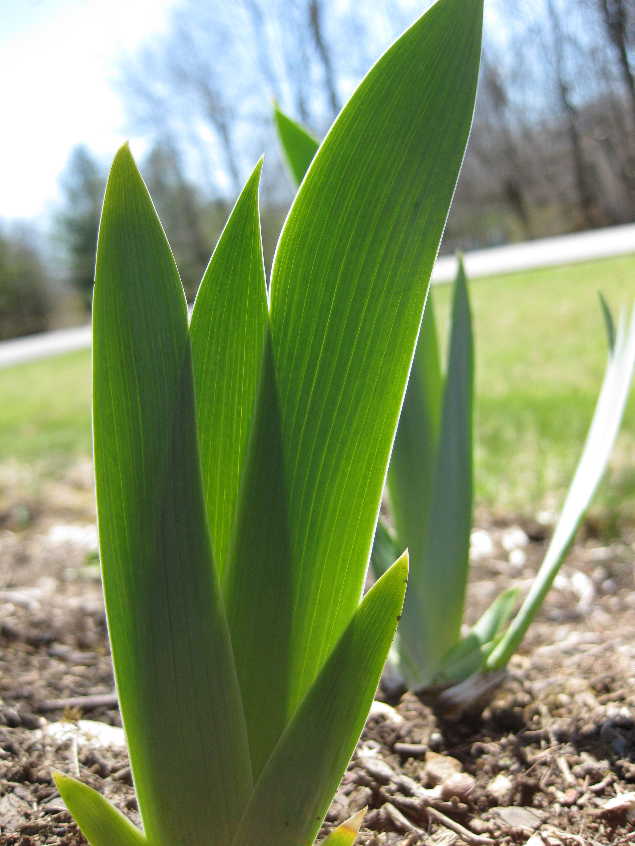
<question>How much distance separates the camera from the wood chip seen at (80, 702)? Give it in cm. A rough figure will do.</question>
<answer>Maybe 35 centimetres.</answer>
